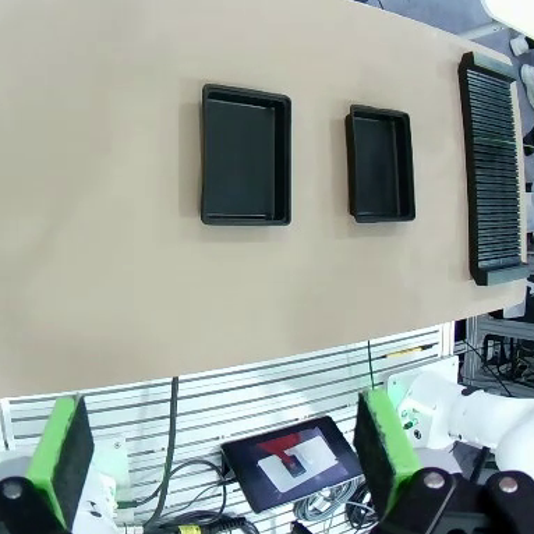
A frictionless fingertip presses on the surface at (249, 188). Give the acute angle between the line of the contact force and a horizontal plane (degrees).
89°
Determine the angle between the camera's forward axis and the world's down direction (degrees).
32°
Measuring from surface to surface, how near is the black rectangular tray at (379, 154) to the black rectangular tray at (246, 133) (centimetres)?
11.1 cm
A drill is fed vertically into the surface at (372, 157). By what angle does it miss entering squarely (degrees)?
1°
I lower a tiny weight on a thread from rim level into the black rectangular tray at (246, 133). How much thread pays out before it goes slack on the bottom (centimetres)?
2.8 cm
